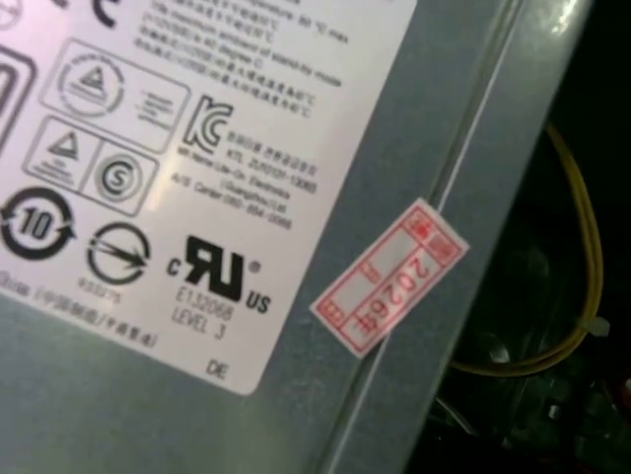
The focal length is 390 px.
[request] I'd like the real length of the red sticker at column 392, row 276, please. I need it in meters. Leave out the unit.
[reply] 0.015
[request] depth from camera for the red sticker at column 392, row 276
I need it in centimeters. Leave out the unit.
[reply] 3.7
